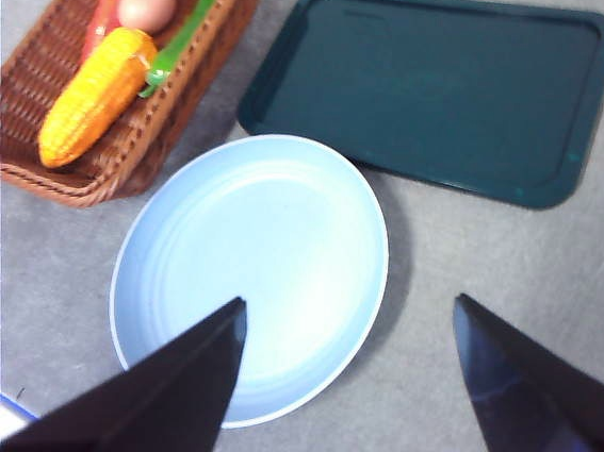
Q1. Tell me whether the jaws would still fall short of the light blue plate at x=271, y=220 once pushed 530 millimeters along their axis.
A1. No.

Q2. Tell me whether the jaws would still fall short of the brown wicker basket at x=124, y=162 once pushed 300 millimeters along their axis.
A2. No.

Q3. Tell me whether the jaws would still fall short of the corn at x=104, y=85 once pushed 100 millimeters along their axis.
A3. Yes.

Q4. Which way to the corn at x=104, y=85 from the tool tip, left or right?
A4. I'd say left.

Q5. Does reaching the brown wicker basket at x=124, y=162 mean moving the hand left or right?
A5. Left, as far as I can tell.

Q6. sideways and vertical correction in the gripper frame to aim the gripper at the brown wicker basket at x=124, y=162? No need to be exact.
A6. The gripper should go 16 centimeters left and 3 centimeters down.

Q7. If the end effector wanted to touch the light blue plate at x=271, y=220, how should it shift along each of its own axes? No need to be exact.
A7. In the gripper's own frame, the offset from the fingertips to the light blue plate at x=271, y=220 is 6 centimeters left, 8 centimeters down and 22 centimeters forward.

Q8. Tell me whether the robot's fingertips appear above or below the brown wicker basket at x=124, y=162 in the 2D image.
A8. The robot's fingertips appear below the brown wicker basket at x=124, y=162 in the 2D image.

